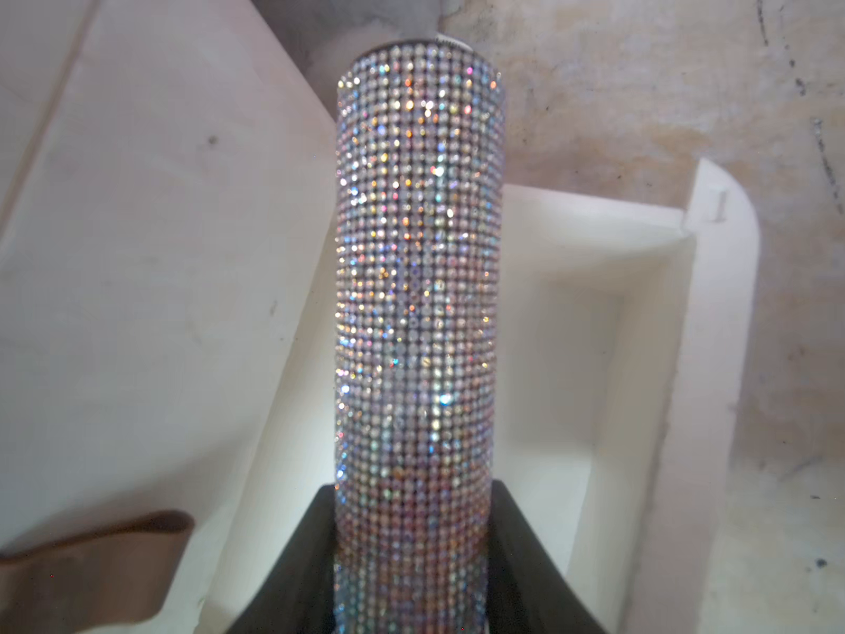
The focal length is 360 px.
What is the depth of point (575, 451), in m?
0.159
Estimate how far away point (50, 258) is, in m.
0.062
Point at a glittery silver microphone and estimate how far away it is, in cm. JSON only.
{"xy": [420, 93], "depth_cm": 6.8}
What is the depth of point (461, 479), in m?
0.069
